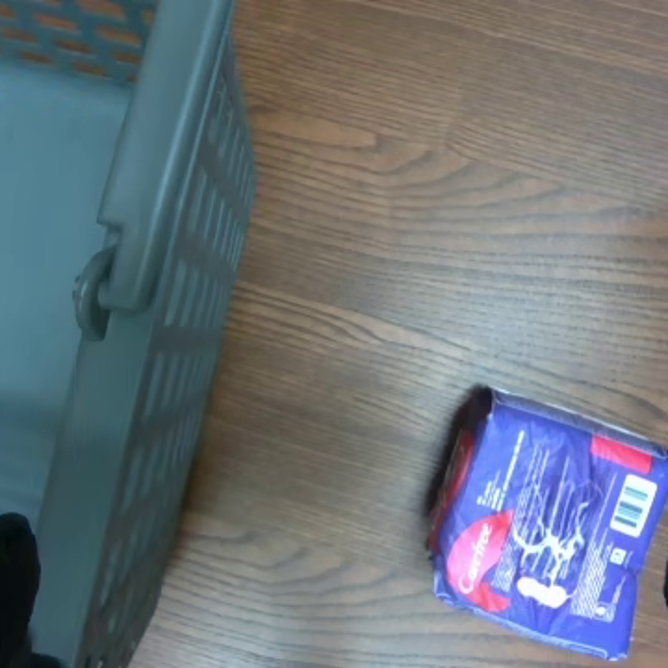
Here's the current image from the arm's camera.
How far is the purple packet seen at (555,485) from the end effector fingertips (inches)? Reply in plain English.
Roughly 11.2 inches.
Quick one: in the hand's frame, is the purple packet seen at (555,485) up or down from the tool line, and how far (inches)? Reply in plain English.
Move 6.2 inches down.
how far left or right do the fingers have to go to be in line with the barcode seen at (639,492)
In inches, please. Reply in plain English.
Estimate: 6.8 inches right.
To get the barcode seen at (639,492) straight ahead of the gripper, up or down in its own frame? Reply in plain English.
It's down.
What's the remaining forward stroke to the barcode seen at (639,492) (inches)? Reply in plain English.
Approximately 7.9 inches.
